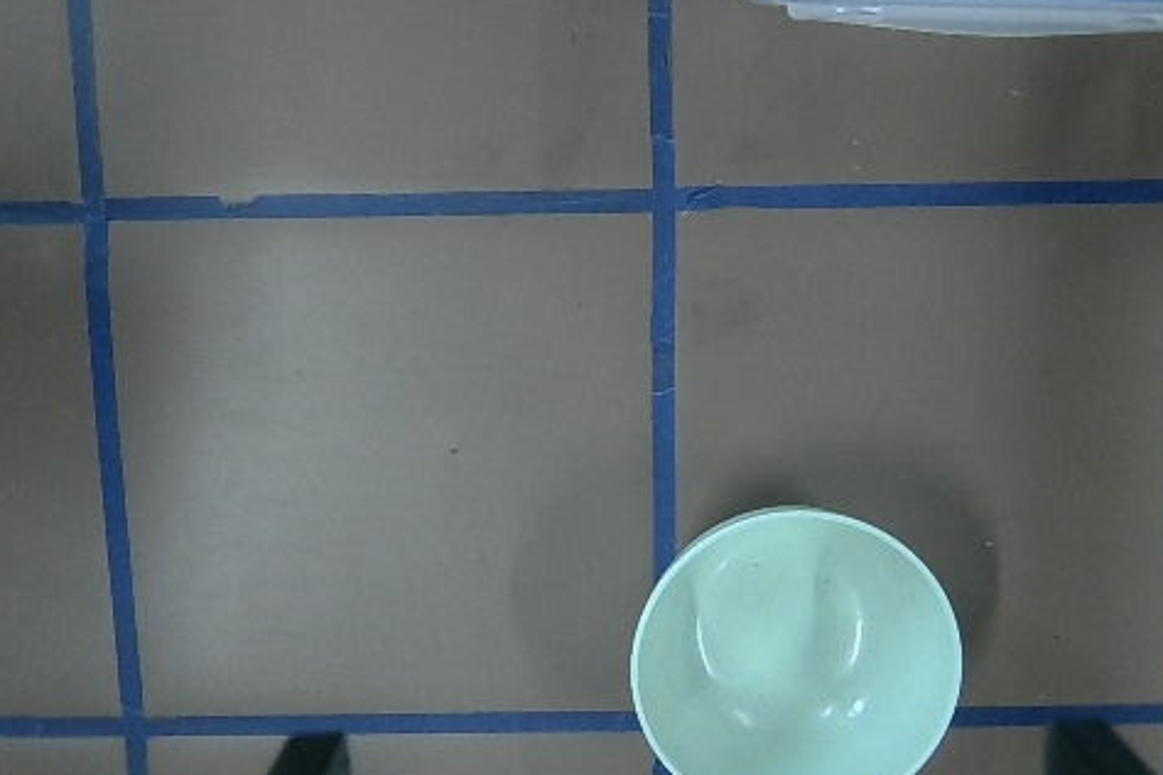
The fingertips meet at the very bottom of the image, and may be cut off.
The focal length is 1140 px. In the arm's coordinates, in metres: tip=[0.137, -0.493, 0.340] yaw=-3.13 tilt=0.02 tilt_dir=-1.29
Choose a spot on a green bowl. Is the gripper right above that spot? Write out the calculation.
Green bowl: at (798, 668)
Going straight down, the gripper lands at: (640, 400)
Gap right in the picture: about 0.069 m
Gap up in the picture: about -0.125 m
Picture right, in the arm's axes = (cos(yaw), sin(yaw)) = (cos(-3.13), sin(-3.13)) = (-1.000, -0.012)
Picture up, in the arm's axes = (-sin(yaw), cos(yaw)) = (0.012, -1.000)
Move = gap right * picture right + gap up * picture up = 0.069 * (-1.000, -0.012) + (-0.125) * (0.012, -1.000) = (-0.071, 0.124) m
Target = tip + move = (0.137, -0.493) + (-0.071, 0.124) = (0.066, -0.369) m
Length of the move = sqrt((-0.071)^2 + 0.124^2) = 0.143 m
Lined up (within 0.02 m)? 0.143 >= 0.02, so no
